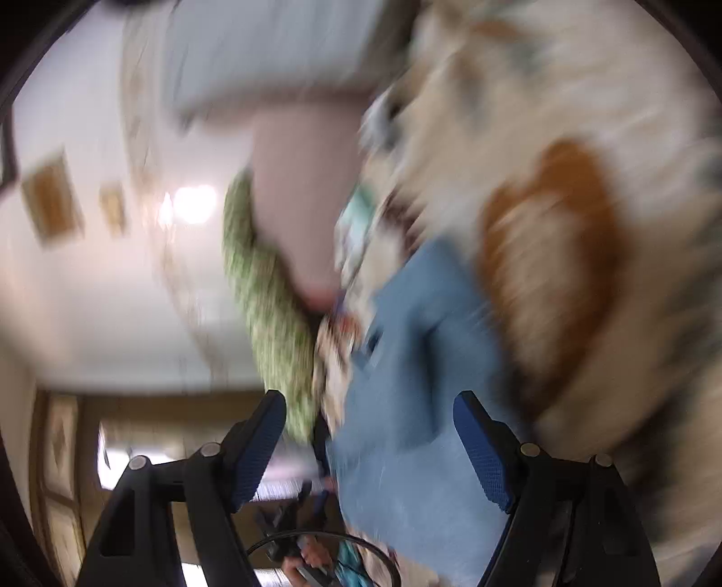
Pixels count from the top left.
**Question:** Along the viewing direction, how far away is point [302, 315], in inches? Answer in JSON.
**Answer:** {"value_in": 23.8}

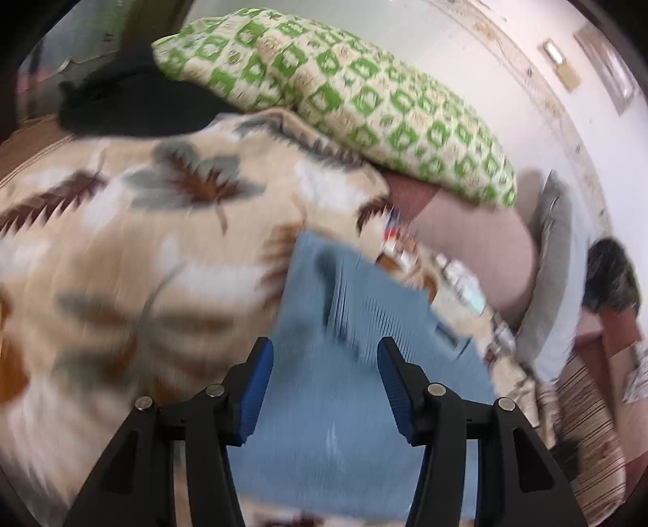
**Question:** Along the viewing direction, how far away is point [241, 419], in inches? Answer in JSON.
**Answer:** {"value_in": 2.6}

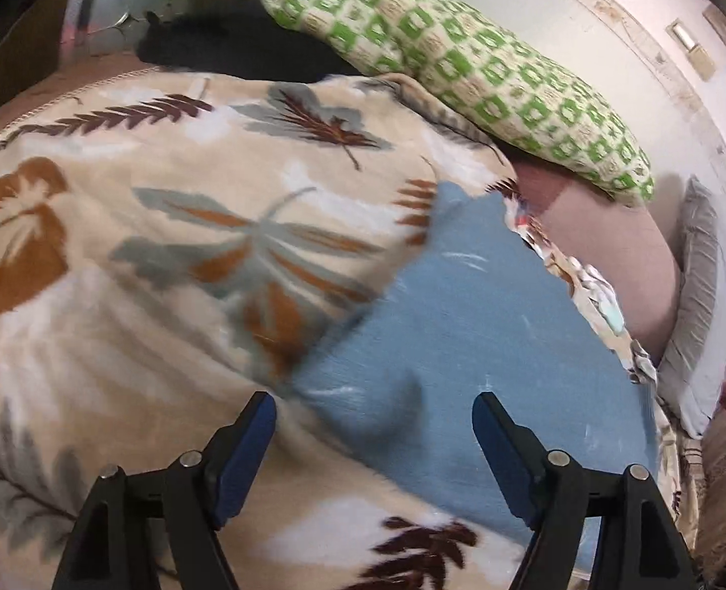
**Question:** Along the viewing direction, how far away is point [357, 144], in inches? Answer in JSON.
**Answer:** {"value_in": 11.3}

